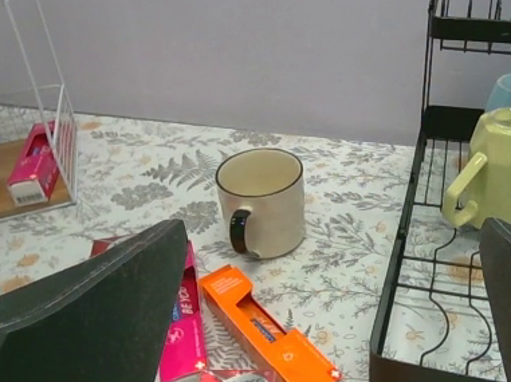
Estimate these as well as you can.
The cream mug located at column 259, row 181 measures 0.083 m across.
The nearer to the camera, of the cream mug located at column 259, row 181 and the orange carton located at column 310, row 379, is the orange carton.
